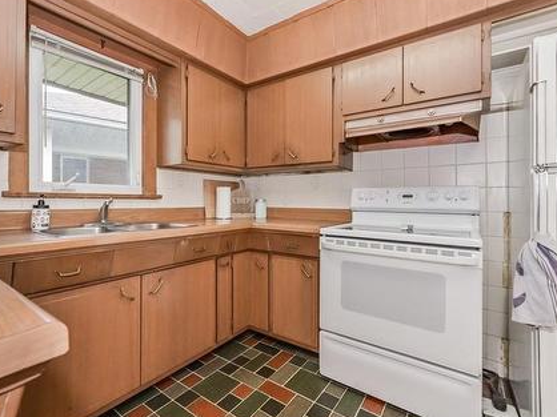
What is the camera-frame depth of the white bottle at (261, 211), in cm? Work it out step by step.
Edges: (261, 198), (261, 221)
True size parallel to the image plane ≈ 20.8 cm
Apparent size = 221 − 198 = 23 px
Focal length ≈ 290 px
Distance = focal length × true size ÷ apparent size = 290 × 20.8 ÷ 23 = 262.3 cm
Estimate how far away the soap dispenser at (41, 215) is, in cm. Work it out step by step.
Edges: (40, 194), (40, 231)
True size parallel to the image plane ≈ 19.4 cm
Apparent size = 231 − 194 = 37 px
Distance = focal length × true size ÷ apparent size = 290 × 19.4 ÷ 37 = 152.1 cm
